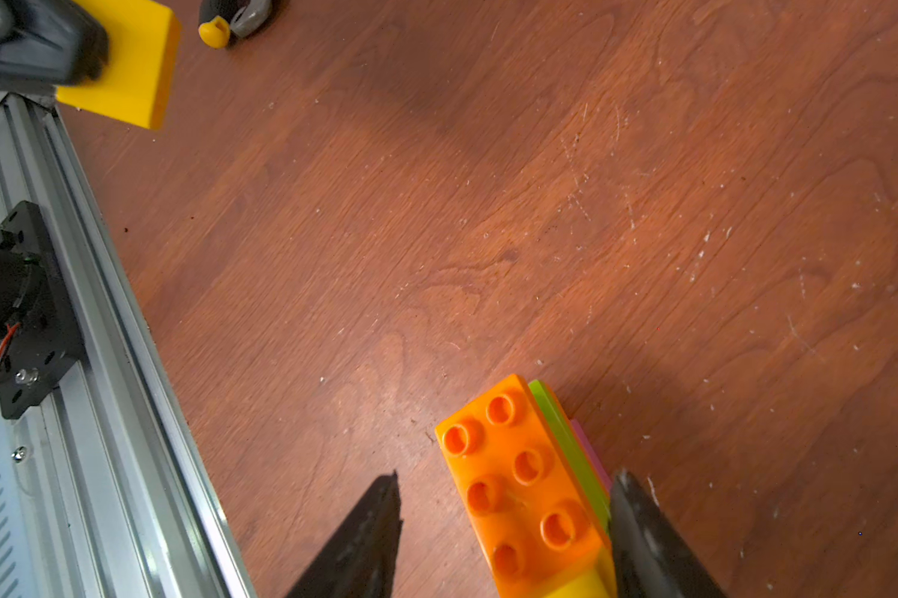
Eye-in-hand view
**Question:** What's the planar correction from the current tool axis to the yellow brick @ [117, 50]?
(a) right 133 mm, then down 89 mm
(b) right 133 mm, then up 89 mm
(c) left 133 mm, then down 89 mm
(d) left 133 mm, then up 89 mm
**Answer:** d

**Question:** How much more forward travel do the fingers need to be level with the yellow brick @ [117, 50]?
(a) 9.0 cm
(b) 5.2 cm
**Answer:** a

